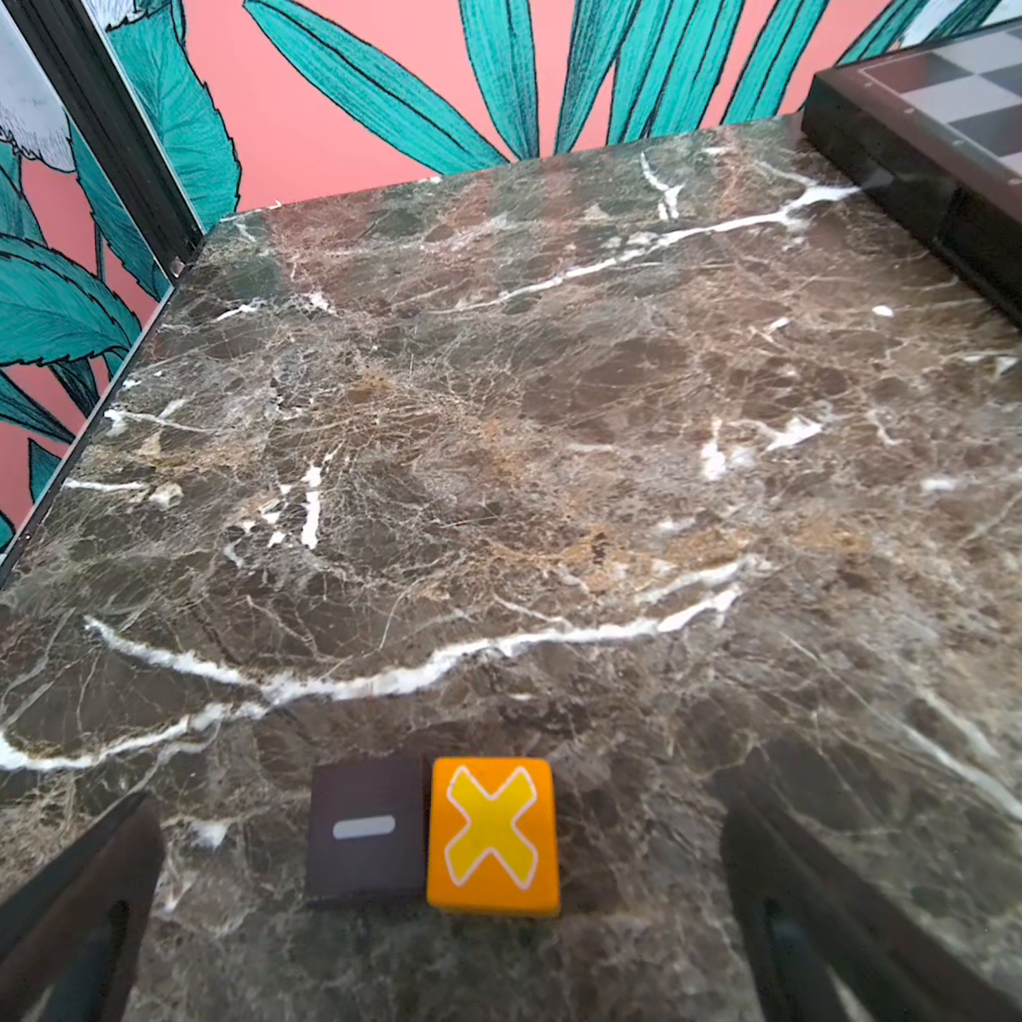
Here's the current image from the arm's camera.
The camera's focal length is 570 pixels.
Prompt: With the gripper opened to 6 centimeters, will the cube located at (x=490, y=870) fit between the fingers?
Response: yes

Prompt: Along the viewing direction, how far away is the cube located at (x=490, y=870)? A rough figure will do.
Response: 13 centimeters

